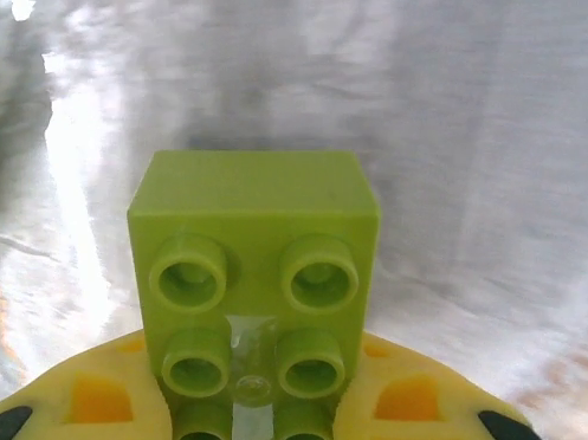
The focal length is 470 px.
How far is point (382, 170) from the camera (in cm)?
8.7
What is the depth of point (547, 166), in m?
0.087
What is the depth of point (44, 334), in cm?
10.2
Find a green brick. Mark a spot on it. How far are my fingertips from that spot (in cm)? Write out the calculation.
Where the fingertips would meet: pixel (251, 362), depth ≈ 9.3 cm
Green brick: pixel (253, 243), depth ≈ 5.7 cm
Ahead = object depth - fingertip depth = 5.7 - 9.3 = -3.6 cm
Right of the fingertips ≈ 0.0 cm
Down from the fingertips ≈ -2.8 cm
Total distance = √(ahead² + right² + down²) = √((-3.6)² + 0.0² + (-2.8)²) = 4.6 cm
